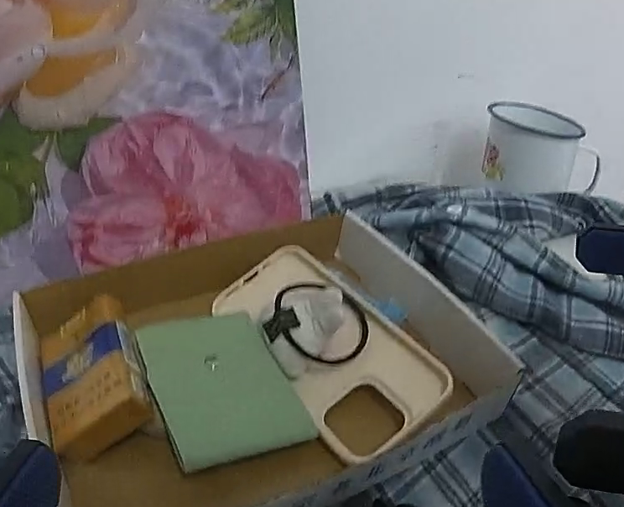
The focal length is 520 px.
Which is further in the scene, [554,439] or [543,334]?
[543,334]

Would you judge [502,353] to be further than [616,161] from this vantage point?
No

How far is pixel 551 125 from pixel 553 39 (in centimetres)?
16.0

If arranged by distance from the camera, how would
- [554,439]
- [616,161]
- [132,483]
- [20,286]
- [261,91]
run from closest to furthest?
1. [132,483]
2. [554,439]
3. [20,286]
4. [261,91]
5. [616,161]

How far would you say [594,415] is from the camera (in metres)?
0.086

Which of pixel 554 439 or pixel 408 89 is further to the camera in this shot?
pixel 408 89

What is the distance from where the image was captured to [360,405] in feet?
0.887

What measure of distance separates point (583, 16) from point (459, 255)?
47.4 centimetres

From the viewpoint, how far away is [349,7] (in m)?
0.432

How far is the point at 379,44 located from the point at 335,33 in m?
0.051

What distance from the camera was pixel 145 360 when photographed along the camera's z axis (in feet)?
0.831

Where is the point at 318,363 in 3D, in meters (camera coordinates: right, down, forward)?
(0.004, 0.057, 0.265)

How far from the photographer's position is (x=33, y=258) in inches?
12.69

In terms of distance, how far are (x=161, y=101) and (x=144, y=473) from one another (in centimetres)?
24.0

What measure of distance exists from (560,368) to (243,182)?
0.259 m

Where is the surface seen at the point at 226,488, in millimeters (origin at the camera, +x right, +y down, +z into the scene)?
(-39, 111, 224)

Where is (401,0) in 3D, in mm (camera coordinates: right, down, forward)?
(89, -245, 452)

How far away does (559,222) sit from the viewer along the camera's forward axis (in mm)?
450

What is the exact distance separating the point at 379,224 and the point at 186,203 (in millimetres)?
144

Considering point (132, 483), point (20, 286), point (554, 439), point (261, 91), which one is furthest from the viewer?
point (261, 91)

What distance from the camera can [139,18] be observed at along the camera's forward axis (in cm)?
31.1

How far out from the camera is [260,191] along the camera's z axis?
0.385 meters

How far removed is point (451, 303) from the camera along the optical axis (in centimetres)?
29.8
